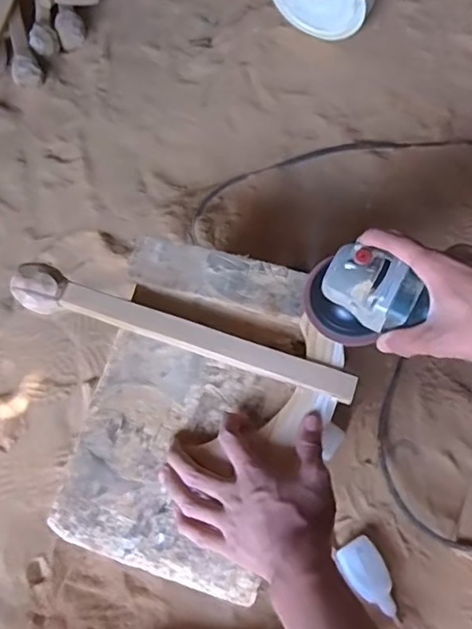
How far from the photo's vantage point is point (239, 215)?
2.812ft

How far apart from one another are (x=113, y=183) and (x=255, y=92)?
0.28 metres

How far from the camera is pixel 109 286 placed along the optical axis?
814mm

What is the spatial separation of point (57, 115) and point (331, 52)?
48.3 centimetres

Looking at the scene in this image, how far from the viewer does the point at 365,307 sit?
1.599ft

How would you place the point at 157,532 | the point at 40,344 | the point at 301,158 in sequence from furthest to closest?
1. the point at 301,158
2. the point at 40,344
3. the point at 157,532

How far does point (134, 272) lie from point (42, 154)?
39.8cm

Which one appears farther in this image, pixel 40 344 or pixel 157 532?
pixel 40 344

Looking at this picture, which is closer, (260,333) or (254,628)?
(260,333)

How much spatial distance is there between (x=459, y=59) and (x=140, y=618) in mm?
961

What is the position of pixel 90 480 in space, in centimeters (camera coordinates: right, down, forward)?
(-14.2, 16.1, 56.5)

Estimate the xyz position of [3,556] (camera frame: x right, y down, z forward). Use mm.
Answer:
(-279, 289, 699)

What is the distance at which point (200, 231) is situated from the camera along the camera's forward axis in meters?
0.83

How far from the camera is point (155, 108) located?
920 mm

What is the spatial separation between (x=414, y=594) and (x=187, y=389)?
13.68 inches

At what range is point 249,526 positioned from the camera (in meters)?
0.50

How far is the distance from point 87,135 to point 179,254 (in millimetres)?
400

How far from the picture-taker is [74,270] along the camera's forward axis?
2.691ft

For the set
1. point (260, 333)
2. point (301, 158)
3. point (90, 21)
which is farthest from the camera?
point (90, 21)

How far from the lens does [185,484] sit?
20.87 inches

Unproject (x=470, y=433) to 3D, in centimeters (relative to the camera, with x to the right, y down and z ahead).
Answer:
(29.2, 14.8, 72.3)

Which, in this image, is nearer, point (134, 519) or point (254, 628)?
point (134, 519)

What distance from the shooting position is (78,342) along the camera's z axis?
80.0cm
